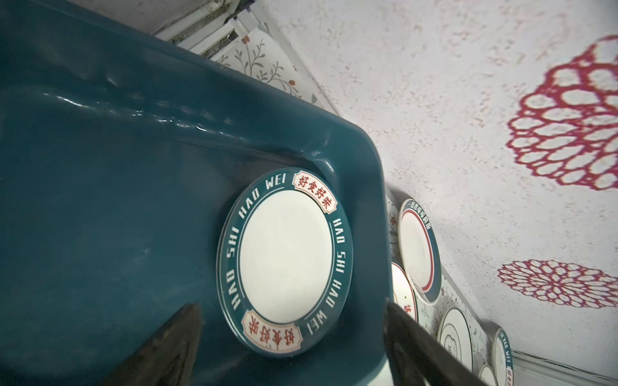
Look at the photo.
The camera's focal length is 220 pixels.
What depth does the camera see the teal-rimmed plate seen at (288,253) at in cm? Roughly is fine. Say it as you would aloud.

twenty-four centimetres

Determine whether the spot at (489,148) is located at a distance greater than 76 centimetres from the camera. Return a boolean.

false

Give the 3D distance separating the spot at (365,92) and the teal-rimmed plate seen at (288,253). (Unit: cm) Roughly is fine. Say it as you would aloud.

twenty-six centimetres

